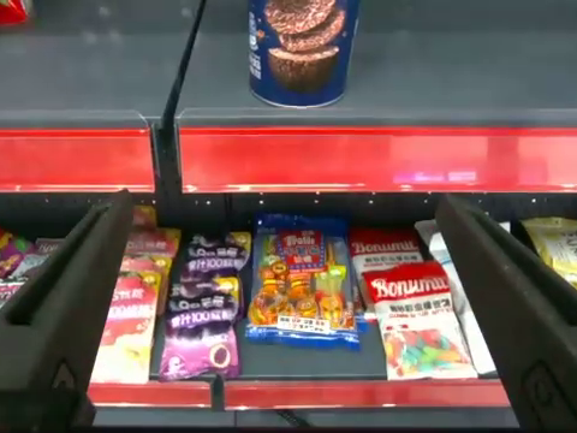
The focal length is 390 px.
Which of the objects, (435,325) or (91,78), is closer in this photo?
(91,78)

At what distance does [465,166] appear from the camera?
299 mm

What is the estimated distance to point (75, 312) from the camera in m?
0.08

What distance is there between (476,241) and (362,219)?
0.61 meters

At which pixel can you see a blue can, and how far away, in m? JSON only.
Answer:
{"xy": [301, 48], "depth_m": 0.254}

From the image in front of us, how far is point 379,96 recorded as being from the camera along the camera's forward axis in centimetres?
28.9

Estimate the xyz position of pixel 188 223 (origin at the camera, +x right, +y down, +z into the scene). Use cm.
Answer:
(-17.9, 1.2, 68.4)

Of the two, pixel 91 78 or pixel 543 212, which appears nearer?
pixel 91 78

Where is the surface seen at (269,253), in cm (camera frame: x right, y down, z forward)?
(-3.1, 5.9, 62.8)

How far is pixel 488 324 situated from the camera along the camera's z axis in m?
0.10

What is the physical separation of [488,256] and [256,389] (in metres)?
0.48

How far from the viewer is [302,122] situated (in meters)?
0.28

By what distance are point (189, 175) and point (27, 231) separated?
576 mm

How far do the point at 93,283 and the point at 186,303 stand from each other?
1.664 feet

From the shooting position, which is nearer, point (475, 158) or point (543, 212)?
point (475, 158)

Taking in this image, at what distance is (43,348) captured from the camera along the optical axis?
0.219 feet

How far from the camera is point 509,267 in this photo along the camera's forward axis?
9.7 cm

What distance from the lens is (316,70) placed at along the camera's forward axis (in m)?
0.26
